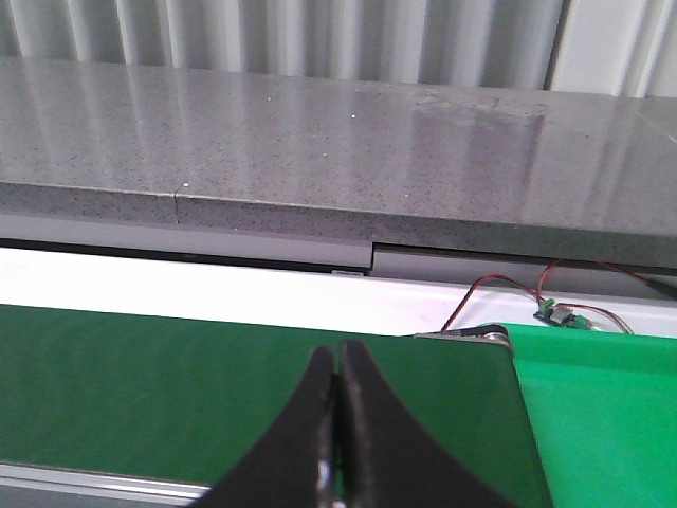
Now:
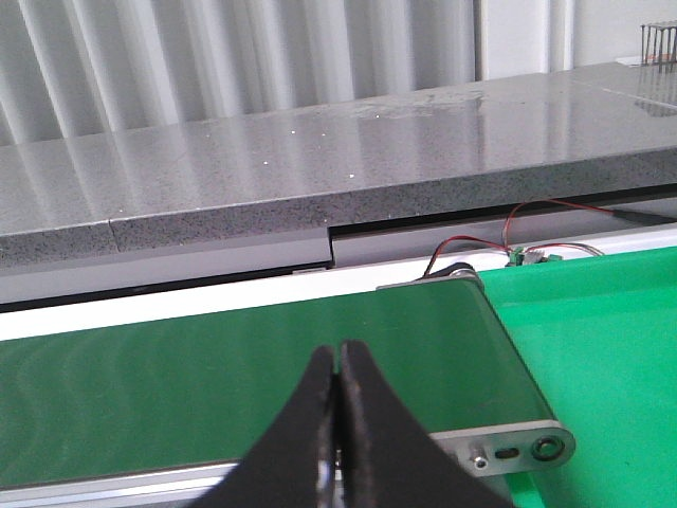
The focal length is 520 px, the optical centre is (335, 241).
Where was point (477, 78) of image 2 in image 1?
[546, 84]
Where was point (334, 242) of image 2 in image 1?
[376, 253]
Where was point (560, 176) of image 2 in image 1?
[607, 242]
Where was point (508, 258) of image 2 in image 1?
[537, 306]
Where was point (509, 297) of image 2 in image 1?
[532, 355]
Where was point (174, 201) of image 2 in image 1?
[235, 184]
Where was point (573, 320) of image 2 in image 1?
[586, 391]
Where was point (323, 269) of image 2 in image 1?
[360, 274]
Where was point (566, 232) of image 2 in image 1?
[598, 288]
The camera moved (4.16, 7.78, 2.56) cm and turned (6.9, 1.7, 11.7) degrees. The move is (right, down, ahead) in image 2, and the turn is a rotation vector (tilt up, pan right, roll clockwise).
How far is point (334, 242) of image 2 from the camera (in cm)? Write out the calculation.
In image 1: (376, 253)
Lens distortion: small
Corrected for the turn = (376, 253) rotated by (-6.9, -1.7, -11.7) degrees = (369, 309)
Parallax in y = 309 - 242 = 67 px
Pixels from centre = 309 - 241 = 68 px
Depth = (focal length * move down - pixels from centre * move ahead) / parallax = (520 * 7.78 - 68 * 2.56) / 67 = (4045.6 - 174.08) / 67 = 3871.52 / 67 = 57.8 cm
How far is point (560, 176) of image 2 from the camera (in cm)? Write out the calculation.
In image 1: (607, 242)
Lens distortion: small
Corrected for the turn = (607, 242) rotated by (-6.9, -1.7, -11.7) degrees = (589, 251)
Parallax in y = 251 - 176 = 75 px
Pixels from centre = 251 - 241 = 10 px
Depth = (focal length * move down - pixels from centre * move ahead) / parallax = (520 * 7.78 - 10 * 2.56) / 75 = (4045.6 - 25.6) / 75 = 4020 / 75 = 53.6 cm
